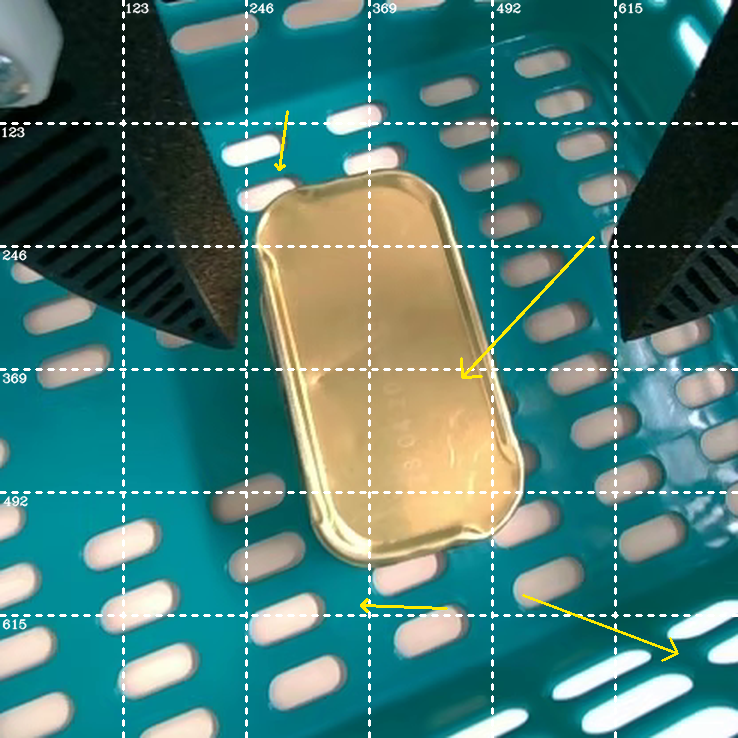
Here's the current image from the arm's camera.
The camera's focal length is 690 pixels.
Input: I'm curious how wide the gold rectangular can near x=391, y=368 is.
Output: Roughly 5.1cm.
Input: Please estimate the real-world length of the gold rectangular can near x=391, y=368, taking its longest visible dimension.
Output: Somewhere around 9.4cm.
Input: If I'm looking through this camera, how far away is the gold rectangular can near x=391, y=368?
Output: The camera is 16.7cm from the gold rectangular can near x=391, y=368.
